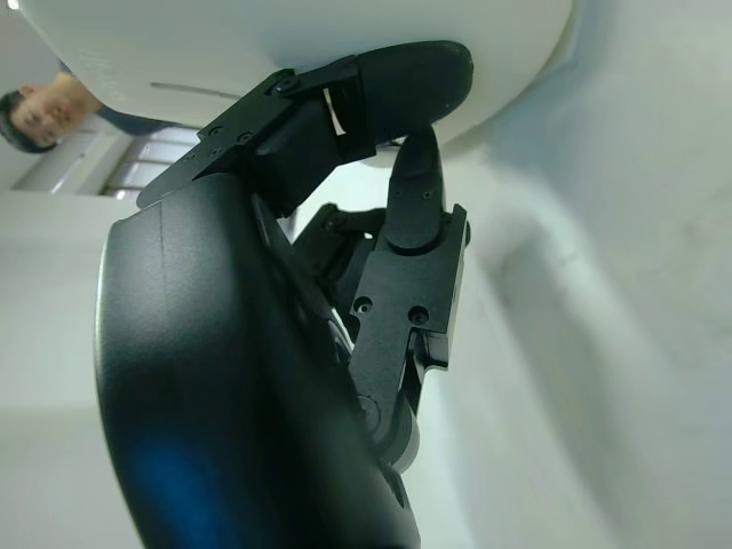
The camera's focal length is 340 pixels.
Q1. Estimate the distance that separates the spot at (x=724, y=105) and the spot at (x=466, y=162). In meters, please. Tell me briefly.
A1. About 0.081 metres apart.

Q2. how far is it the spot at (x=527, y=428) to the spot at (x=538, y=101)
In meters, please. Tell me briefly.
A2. Estimated: 0.104 metres.

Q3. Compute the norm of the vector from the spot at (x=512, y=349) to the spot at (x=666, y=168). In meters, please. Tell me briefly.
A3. roughly 0.067 metres

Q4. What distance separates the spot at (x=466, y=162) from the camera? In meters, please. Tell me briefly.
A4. I'd estimate 0.139 metres.

